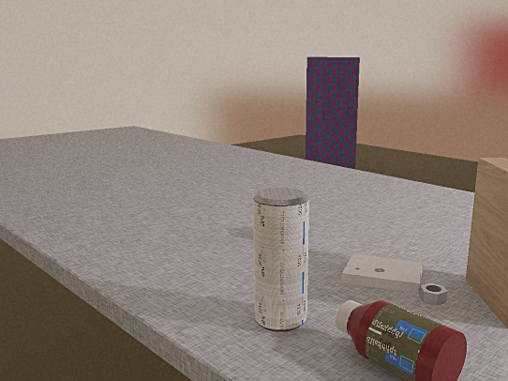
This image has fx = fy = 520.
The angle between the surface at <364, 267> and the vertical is 90°.
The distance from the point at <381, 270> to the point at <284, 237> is 19.7 cm.
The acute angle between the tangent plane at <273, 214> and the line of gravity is 0°.
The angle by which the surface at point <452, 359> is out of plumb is 0°.
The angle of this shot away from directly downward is 75°.
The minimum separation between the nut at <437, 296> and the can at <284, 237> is 13.4 cm.
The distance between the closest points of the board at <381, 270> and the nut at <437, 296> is 0.7 cm.
